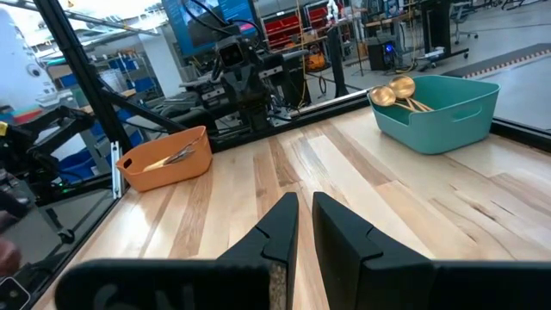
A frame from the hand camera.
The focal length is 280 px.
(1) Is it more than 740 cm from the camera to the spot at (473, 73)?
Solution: no
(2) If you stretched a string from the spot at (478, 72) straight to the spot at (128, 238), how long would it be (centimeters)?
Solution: 388.3
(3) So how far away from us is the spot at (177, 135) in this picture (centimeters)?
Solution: 71.2
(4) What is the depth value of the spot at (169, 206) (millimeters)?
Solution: 536
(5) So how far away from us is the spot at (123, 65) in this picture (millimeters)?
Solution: 3697
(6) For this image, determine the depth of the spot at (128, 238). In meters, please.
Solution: 0.465
